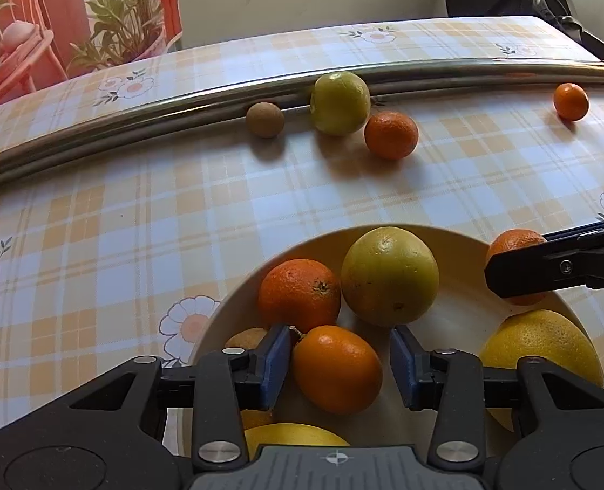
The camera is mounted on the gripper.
the green citrus at pixel (340,103) further from lens than the small orange at pixel (336,370)
(a) No (b) Yes
Answer: b
What depth would a depth sensor at the camera report for the brown round fruit at pixel (265,120)?
(a) 86.5 centimeters (b) 28.2 centimeters (c) 49.4 centimeters
Answer: b
How far into the scene is the long metal rod at pixel (184,103), counting from the camera?
(a) 49.9 centimeters (b) 16.4 centimeters (c) 28.6 centimeters
Answer: c
